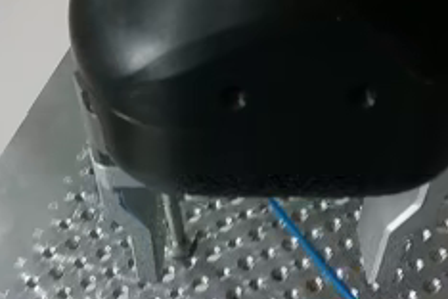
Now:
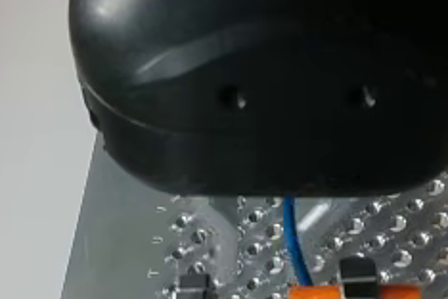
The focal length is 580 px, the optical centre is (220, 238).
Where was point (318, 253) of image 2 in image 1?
hidden
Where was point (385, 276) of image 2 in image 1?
hidden
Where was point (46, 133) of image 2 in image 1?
out of view
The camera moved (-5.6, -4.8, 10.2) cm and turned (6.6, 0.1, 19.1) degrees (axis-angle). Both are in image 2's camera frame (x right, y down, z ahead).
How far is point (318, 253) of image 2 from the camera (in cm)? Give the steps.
Same point in image 1: hidden, so can't triangulate
Depth ≈ 28.3 cm
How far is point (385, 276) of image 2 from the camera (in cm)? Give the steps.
Same point in image 1: hidden, so can't triangulate
Depth ≈ 27.0 cm
